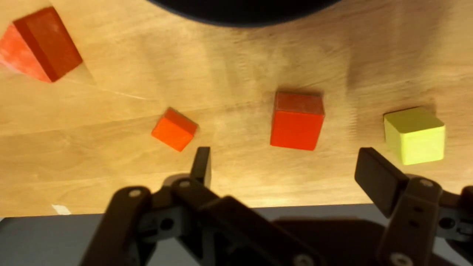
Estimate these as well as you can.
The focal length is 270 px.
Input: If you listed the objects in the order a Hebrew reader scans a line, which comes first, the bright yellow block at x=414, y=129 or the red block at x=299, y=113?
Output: The bright yellow block.
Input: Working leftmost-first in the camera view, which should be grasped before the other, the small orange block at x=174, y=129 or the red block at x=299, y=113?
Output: The small orange block.
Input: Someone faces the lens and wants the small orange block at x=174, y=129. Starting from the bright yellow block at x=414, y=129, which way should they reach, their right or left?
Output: Right.
